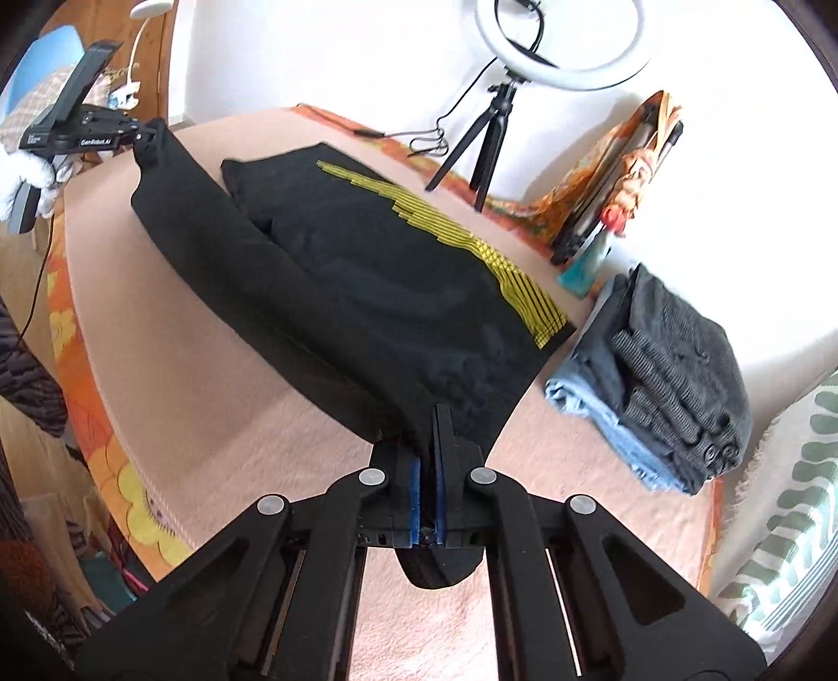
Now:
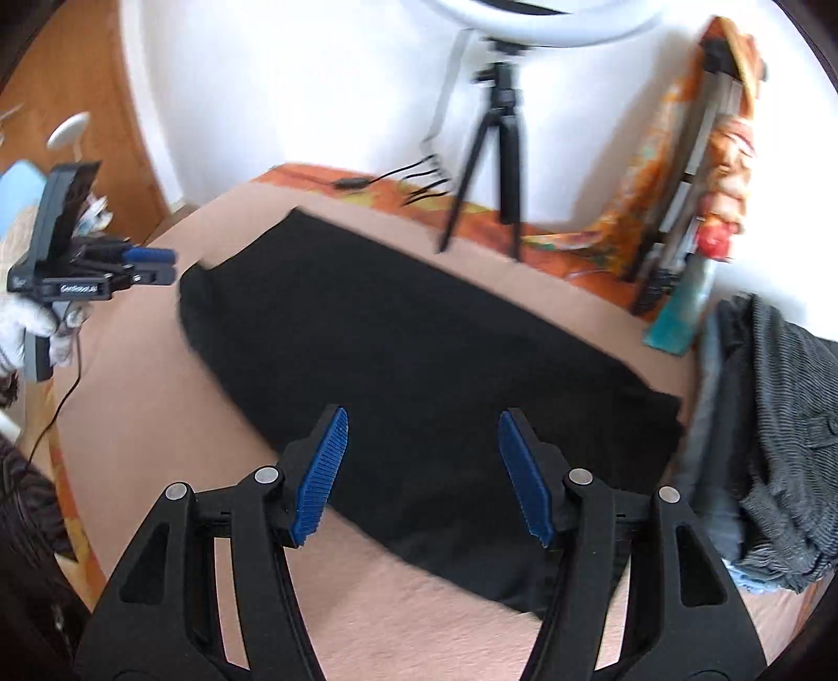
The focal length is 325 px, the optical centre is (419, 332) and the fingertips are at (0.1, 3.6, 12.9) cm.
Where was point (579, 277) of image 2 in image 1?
[520, 233]
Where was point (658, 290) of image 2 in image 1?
[571, 249]
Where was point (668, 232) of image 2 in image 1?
[585, 213]
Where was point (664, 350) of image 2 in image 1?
[570, 289]
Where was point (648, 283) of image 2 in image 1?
[565, 243]
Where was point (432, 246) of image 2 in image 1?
[423, 187]
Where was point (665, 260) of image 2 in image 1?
[580, 230]
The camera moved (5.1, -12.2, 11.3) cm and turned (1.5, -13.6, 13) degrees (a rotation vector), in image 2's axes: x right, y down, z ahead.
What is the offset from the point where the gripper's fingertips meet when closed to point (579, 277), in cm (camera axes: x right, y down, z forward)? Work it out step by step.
Same point in image 1: (520, 233)
Lens distortion: too large to triangulate
Depth ≈ 31.5 cm
Right of the camera ≈ 17.1 cm
Down from the camera ≈ -5.8 cm
From the fingertips = (right, down, depth) - fingertips = (17.1, -5.8, 31.5) - (0.1, 3.6, 12.9) = (17.0, -9.4, 18.6) cm
Between the fingers? no
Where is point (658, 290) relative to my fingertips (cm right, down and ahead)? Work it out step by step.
Same point in image 1: (571, 249)
Lens distortion: too large to triangulate
Depth ≈ 24.0 cm
Right of the camera ≈ 22.1 cm
Down from the camera ≈ -3.9 cm
From the fingertips = (right, down, depth) - fingertips = (22.1, -3.9, 24.0) - (0.1, 3.6, 12.9) = (22.0, -7.5, 11.1) cm
Between the fingers? no
